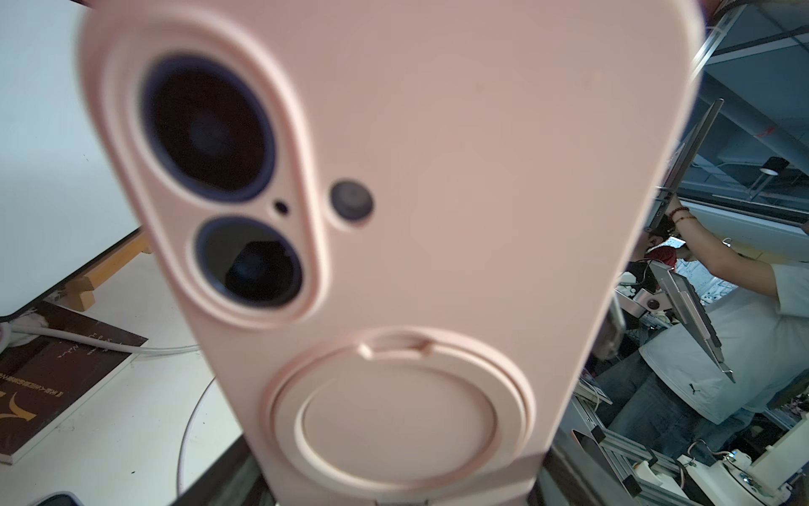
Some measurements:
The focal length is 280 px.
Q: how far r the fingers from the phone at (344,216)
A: 7.7cm.
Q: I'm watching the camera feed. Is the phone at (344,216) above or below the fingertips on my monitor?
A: Above.
